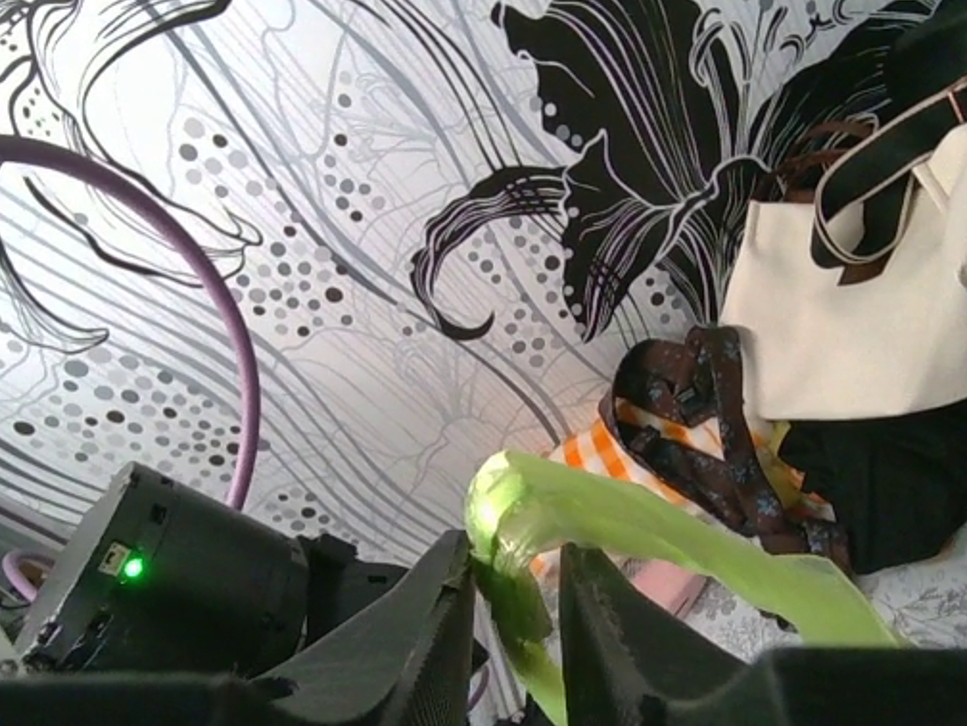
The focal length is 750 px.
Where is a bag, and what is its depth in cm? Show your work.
Position in the image: (910, 340)
Edges: (870, 140), (877, 416)
Span in pixels = √((877 − 870)² + (416 − 140)²) = 276 px
True span ≈ 21.9 cm
Distance = focal length × true span / span in pixels = 750 × 21.9 / 276 = 59.5 cm
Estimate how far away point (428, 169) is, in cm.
63.0
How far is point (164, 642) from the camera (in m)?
0.18
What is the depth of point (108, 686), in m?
0.03
